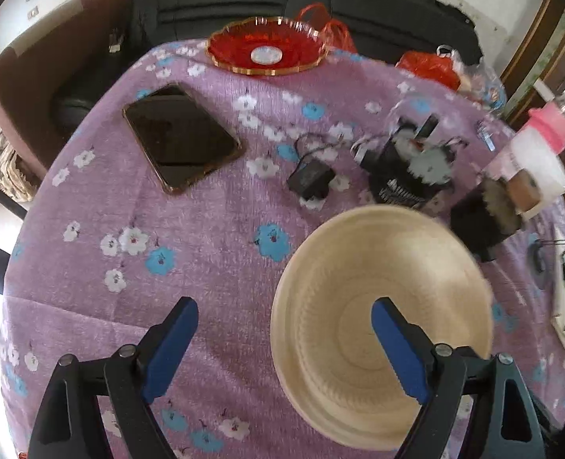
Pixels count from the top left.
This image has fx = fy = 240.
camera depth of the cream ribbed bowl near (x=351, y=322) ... 6.0 inches
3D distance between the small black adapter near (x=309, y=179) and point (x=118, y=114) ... 9.3 inches
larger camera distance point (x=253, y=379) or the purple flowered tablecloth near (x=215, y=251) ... The purple flowered tablecloth near (x=215, y=251)
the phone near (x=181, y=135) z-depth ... 7.9 inches
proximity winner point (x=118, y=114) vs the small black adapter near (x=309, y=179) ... The small black adapter near (x=309, y=179)
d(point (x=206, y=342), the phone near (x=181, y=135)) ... 7.0 inches
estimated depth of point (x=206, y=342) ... 5.5 inches
